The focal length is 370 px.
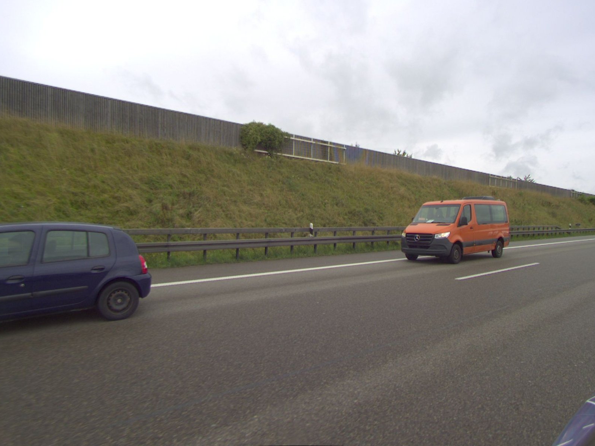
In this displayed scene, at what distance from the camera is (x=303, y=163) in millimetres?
29487

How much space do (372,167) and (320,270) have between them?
2592 cm

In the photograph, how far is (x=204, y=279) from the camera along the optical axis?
9.21 meters

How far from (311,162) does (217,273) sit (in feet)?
71.1

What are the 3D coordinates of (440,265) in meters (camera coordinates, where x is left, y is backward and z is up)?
(-4.72, -12.16, -1.36)

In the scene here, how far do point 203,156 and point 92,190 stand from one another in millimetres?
7717

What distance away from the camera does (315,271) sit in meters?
10.7

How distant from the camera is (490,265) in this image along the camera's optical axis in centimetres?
1198

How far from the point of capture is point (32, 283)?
4.80 m

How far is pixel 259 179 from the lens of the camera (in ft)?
81.2

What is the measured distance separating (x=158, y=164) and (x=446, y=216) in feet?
50.9

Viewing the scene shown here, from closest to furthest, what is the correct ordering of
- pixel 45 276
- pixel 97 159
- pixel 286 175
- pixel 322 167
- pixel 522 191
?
pixel 45 276 → pixel 97 159 → pixel 286 175 → pixel 322 167 → pixel 522 191

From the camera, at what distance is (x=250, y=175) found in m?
24.6

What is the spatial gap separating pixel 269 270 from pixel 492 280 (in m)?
5.95

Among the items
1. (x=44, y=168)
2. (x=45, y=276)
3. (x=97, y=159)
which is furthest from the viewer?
(x=97, y=159)

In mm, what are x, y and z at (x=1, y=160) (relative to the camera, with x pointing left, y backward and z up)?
(12864, -16178, 2605)

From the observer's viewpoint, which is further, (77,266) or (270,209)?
(270,209)

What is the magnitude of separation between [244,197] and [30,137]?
35.6 ft

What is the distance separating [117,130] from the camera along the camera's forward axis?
21458 millimetres

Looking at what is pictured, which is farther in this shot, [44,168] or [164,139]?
[164,139]

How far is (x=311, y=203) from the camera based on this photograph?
24.7 m

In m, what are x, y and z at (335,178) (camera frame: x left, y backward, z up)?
(-3.10, -29.52, 3.41)

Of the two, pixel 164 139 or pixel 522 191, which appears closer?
pixel 164 139
